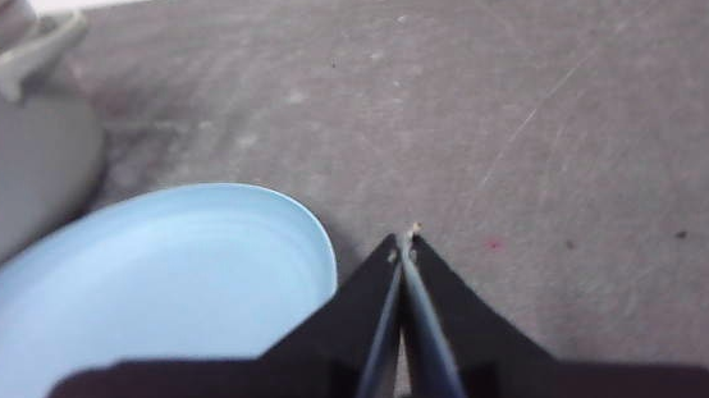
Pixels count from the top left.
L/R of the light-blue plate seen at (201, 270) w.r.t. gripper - Left.
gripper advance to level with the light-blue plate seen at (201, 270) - 0.153 meters.
